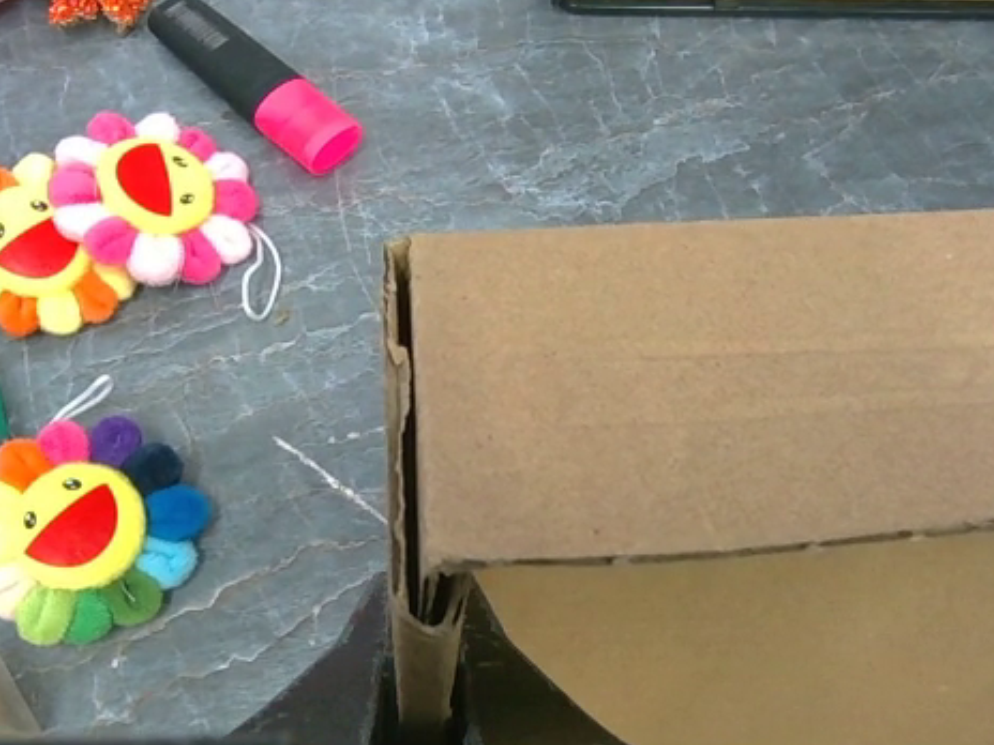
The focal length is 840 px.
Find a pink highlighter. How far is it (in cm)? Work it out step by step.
Position in the image: (300, 120)
Edge pixels: (232, 106), (273, 56)
Span in pixels = sqrt((273 - 232)^2 + (106 - 56)^2) = 65 px
Actual span: about 2.5 cm
Distance = focal length * actual span / span in pixels = 840 * 2.5 / 65 = 32.3 cm
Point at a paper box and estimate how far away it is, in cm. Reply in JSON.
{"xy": [765, 476], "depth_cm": 8.7}
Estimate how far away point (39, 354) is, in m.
0.294
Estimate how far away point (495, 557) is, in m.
0.082
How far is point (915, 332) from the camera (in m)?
0.099
